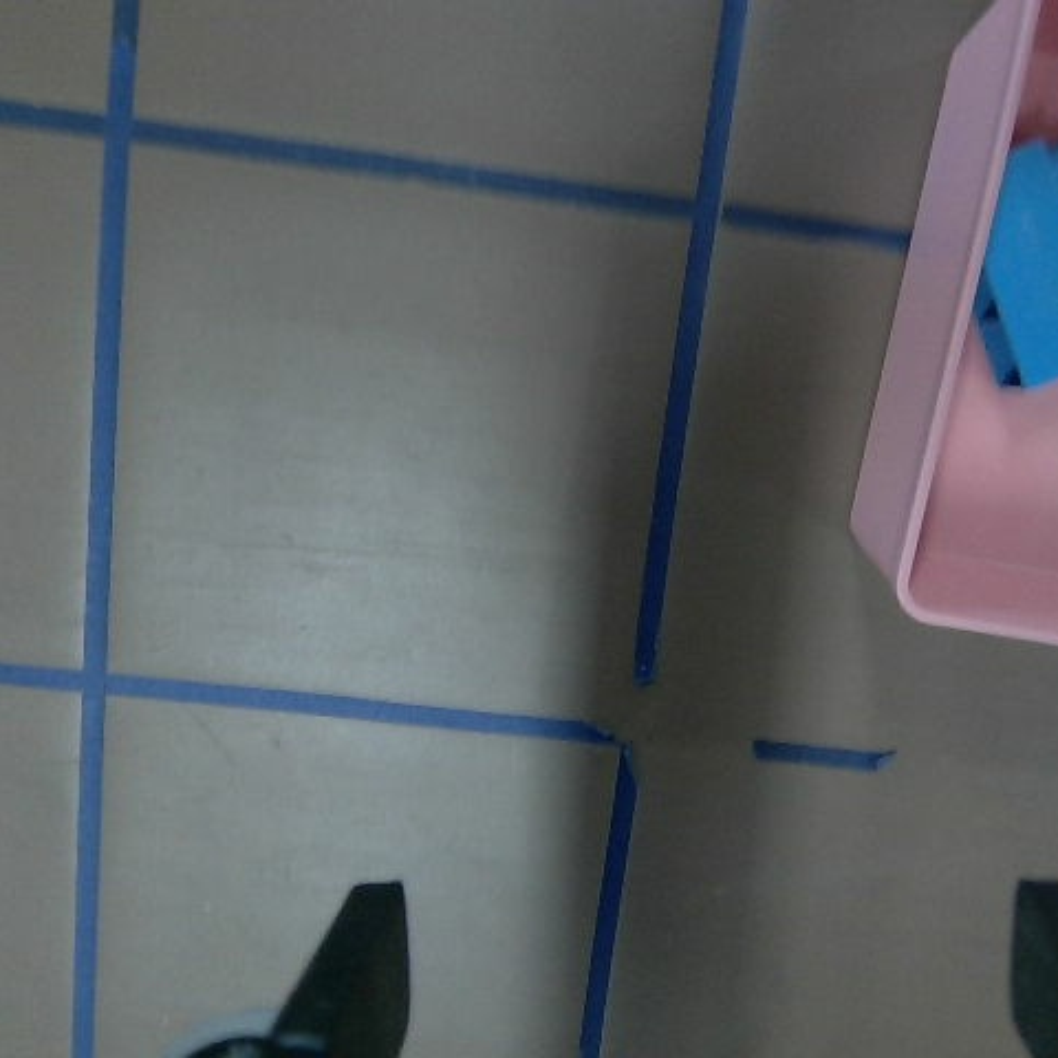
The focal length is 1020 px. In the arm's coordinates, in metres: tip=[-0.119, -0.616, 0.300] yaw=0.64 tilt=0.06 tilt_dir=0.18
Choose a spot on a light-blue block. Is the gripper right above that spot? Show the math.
Light-blue block: pixel (1052, 325)
Spot straight below the gripper: (631, 565)
Offset right in the image ≈ 0.174 m
Offset up in the image ≈ 0.101 m
Image right, in the arm's axes = (cos(yaw), sin(yaw)) = (cos(0.64), sin(0.64)) = (0.802, 0.597)
Image up, in the arm's axes = (-sin(yaw), cos(yaw)) = (-0.597, 0.802)
Move = offset right × image right + offset up × image up = 0.174 × (0.802, 0.597) + 0.101 × (-0.597, 0.802) = (0.079, 0.185) m
New position = tip + move = (-0.119, -0.616) + (0.079, 0.185) = (-0.040, -0.431) m
Distance to move = √(0.079² + 0.185²) = 0.201 m
Lined up (within 0.02 m)? 0.201 ≥ 0.02, so no
